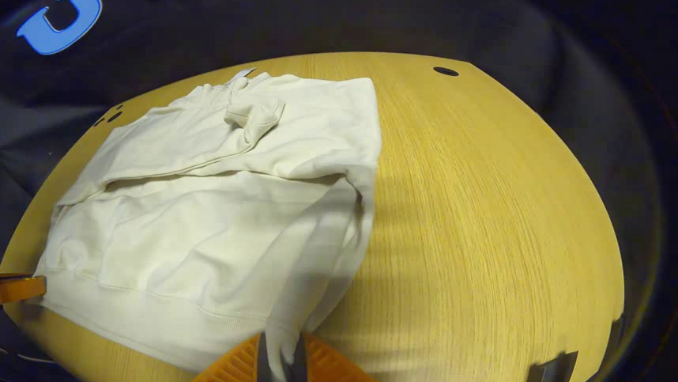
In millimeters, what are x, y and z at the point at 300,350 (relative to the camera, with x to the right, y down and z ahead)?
(-15, 89, 102)

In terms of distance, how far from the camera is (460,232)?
0.196 meters

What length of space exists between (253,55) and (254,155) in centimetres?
46.0

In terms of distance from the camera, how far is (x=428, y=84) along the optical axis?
41.4cm

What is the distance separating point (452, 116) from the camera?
330 mm

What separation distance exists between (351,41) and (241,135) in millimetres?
460

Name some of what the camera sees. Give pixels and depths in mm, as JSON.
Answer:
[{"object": "sweatshirt", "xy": [215, 207], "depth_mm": 202}]

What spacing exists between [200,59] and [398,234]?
65.8 centimetres

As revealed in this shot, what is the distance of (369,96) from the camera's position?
339mm

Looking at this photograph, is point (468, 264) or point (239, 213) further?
point (239, 213)

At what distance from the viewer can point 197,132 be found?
0.301 m

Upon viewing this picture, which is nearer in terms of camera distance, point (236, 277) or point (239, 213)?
point (236, 277)

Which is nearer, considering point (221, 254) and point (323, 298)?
point (323, 298)

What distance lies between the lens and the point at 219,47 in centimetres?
48.6

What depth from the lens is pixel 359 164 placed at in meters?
0.241

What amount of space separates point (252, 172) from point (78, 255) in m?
0.225

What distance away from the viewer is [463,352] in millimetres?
126

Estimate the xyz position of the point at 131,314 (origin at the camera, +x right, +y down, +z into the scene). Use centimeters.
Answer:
(-16.0, 10.7, 12.7)
